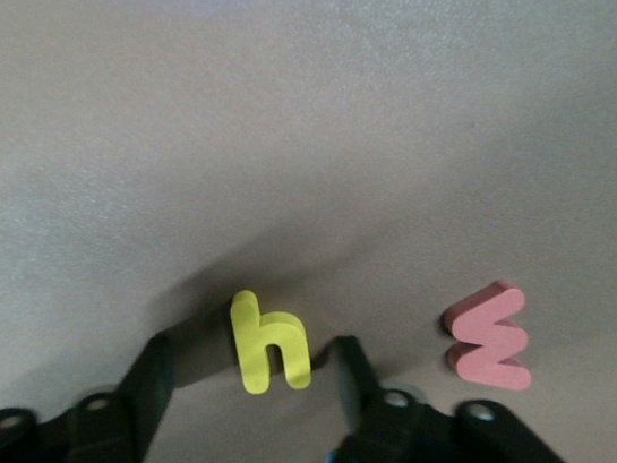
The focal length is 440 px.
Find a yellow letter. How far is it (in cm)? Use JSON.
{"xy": [256, 332], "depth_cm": 14.4}
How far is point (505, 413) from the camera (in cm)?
10.4
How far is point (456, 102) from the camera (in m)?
0.137
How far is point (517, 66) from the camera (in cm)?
13.5
